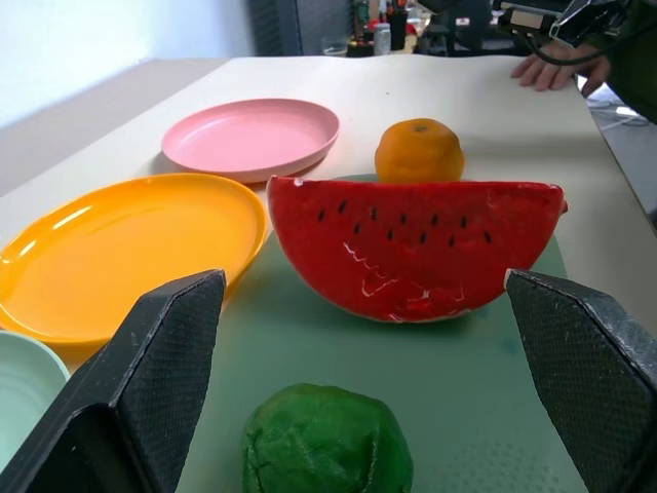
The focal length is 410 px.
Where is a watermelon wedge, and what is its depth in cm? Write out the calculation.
Pixel: (416, 248)
Opposite edges: (282, 248), (540, 253)
Size in the image = √((540 − 282)² + (253 − 248)²) = 258 px
Physical size ≈ 13.1 cm
Depth = focal length × physical size / size in the image = 410 × 13.1 / 258 = 20.8 cm
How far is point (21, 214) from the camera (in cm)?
40.9
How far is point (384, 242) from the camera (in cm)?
20.9
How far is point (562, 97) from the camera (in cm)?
53.0
